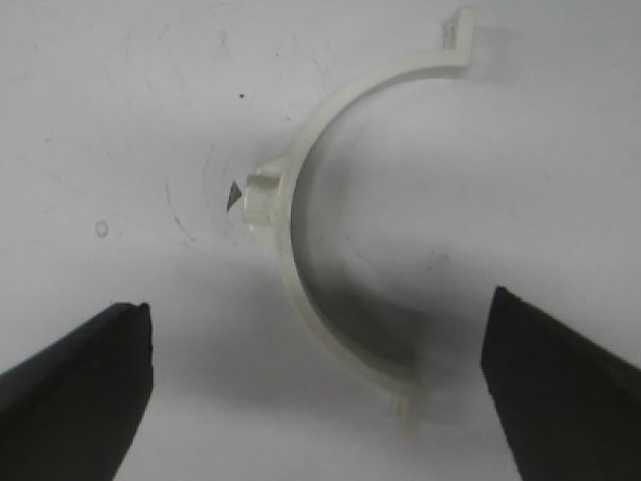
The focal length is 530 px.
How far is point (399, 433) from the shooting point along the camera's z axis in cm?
21.2

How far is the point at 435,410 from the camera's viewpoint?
0.21 metres

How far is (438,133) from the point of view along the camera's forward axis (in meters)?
0.20

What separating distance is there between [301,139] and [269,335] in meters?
0.08

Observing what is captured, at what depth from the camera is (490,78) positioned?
0.659 feet

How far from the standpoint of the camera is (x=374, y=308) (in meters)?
0.21

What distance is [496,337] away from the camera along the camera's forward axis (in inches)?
4.42

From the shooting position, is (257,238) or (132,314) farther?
(257,238)

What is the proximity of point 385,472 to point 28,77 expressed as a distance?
0.20m

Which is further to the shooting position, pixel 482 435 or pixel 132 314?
pixel 482 435

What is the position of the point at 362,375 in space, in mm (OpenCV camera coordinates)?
(15, 48, 194)

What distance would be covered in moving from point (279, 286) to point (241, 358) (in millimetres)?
31

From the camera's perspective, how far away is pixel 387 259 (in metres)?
0.21

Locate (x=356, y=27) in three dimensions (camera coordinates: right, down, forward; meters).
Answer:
(0.014, -0.081, 0.198)

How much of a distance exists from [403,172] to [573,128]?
0.219 feet

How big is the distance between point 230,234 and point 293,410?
73 millimetres

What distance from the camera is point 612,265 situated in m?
0.21

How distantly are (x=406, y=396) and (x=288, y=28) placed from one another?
14.3 cm

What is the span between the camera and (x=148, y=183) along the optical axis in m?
0.20

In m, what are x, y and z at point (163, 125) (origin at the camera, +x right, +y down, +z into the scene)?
(-0.059, -0.043, 0.200)
